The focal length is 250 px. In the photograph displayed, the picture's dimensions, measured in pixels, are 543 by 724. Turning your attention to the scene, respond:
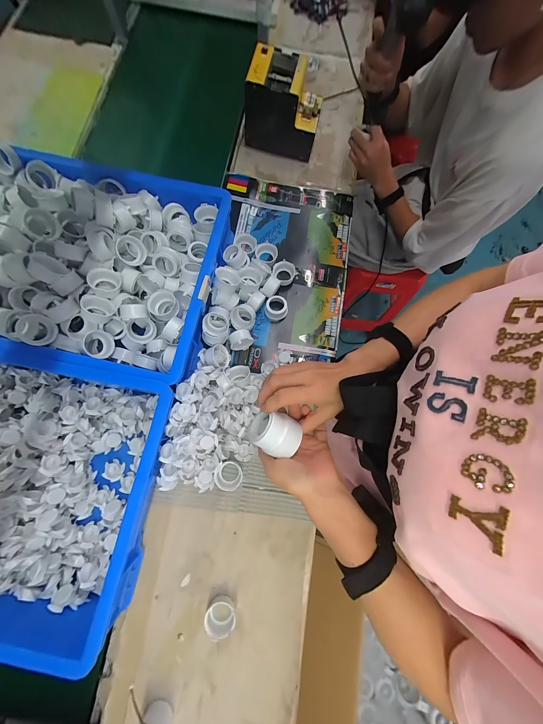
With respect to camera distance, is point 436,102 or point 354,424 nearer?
point 354,424

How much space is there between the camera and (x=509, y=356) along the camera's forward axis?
16.6cm

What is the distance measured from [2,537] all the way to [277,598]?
48.8 cm

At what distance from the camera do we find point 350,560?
0.869 ft

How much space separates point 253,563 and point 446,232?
2.712ft

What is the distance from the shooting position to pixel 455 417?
179 millimetres

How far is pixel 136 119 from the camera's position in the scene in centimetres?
117.5

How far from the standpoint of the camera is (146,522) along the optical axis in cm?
48.9

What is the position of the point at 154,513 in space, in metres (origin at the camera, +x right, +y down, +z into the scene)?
(-0.229, 0.298, 0.494)

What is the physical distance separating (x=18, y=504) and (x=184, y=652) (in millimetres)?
392

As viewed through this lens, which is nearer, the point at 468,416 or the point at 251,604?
the point at 468,416

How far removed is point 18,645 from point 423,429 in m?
0.610

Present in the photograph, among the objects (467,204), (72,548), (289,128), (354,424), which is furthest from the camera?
(289,128)

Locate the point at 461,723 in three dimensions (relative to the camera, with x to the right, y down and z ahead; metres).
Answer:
(0.156, 0.296, 0.206)

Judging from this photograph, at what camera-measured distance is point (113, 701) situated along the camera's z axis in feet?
1.408

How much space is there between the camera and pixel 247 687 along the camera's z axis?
44.5 centimetres

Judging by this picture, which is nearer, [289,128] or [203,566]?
[203,566]

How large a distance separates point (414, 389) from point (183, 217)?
1.766ft

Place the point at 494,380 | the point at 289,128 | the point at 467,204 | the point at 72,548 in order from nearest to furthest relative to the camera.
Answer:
the point at 494,380 → the point at 72,548 → the point at 467,204 → the point at 289,128

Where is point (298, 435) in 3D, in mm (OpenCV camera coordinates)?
(34, 93, 320)

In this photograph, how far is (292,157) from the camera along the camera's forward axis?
2.250ft

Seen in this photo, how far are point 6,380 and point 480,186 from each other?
100.2 cm

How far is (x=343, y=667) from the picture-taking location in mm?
745
